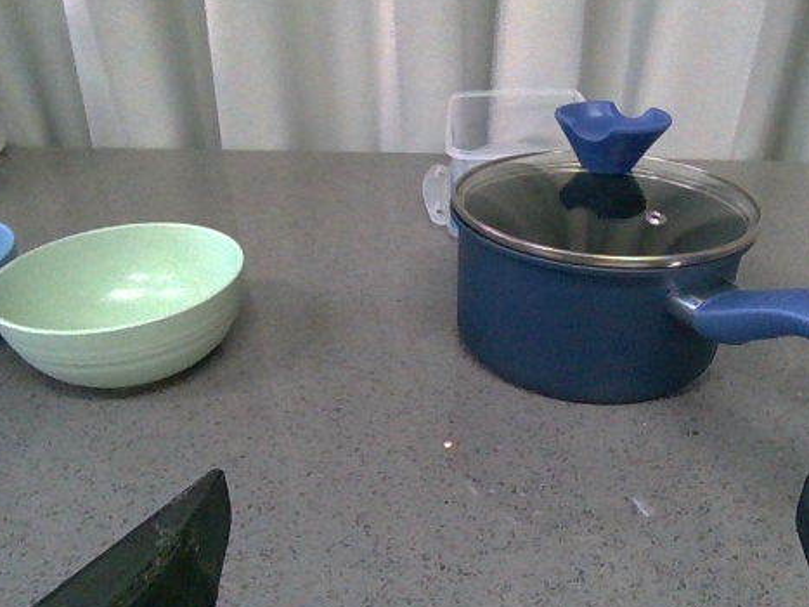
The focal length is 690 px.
<question>how much further forward from the fingertips to the green bowl located at (125, 304)
I need it in centimeters. Roughly is fine.</question>
<answer>31 cm</answer>
<question>gripper has to go left to reach the green bowl located at (125, 304)?</question>
<answer>yes</answer>
